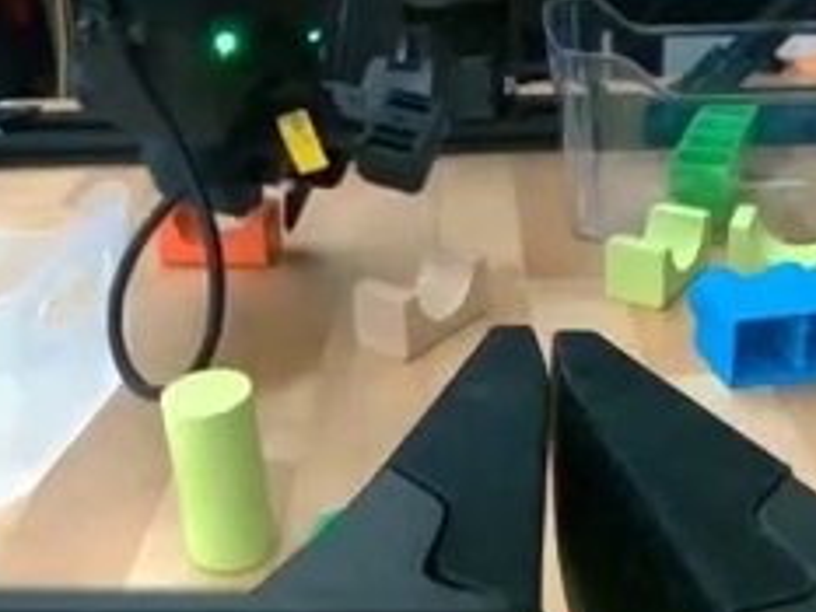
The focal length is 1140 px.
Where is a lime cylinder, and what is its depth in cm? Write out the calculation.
Location: (211, 424)
Endpoints: (176, 479), (262, 464)
Size in the image = √((262 − 176)² + (479 − 464)²) = 87 px
Physical size ≈ 2.8 cm
Depth = focal length × physical size ÷ size in the image = 1140 × 2.8 ÷ 87 = 36.7 cm
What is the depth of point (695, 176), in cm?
57.7
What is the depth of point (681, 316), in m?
0.532
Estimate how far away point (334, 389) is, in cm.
48.3
